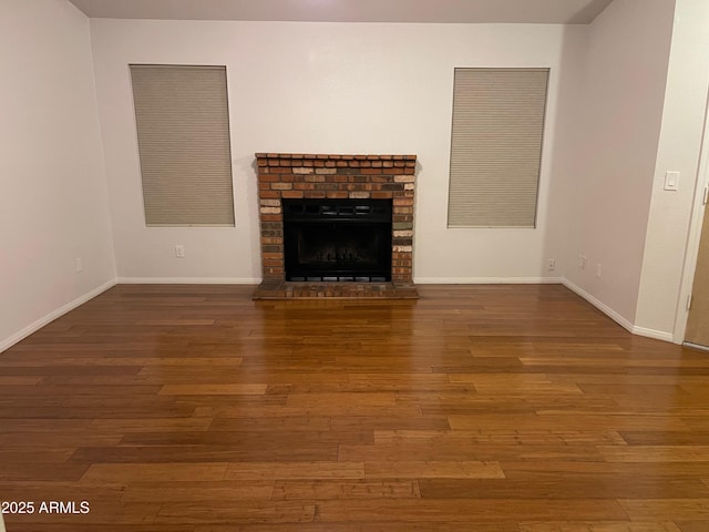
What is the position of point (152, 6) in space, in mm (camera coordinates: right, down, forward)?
(-1770, -2274, 3740)

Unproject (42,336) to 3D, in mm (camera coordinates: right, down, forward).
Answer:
(-2276, 513, 3119)

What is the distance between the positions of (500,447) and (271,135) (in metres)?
3.42

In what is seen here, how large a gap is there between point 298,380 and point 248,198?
2387 millimetres

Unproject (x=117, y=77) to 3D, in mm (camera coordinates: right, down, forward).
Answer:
(-2242, -1791, 4051)

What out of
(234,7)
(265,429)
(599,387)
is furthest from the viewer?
(234,7)

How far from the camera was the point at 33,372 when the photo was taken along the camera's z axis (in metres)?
2.58

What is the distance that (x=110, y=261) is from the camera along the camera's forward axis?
4.34m

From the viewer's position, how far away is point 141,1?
12.1 ft

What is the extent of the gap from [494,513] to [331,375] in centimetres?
121

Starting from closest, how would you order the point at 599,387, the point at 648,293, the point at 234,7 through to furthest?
the point at 599,387
the point at 648,293
the point at 234,7

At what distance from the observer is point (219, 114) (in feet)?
13.6

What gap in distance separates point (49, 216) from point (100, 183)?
86cm

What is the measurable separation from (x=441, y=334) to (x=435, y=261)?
1438mm

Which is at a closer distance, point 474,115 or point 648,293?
point 648,293

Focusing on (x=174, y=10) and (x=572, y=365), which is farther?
(x=174, y=10)

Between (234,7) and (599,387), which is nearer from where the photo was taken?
(599,387)

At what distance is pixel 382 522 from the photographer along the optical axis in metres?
1.52

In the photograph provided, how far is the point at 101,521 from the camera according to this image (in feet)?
5.00

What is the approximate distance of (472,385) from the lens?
2.44 metres

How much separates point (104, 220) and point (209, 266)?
3.59 feet

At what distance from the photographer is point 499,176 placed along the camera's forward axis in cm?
429

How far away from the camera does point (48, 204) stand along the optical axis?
339cm
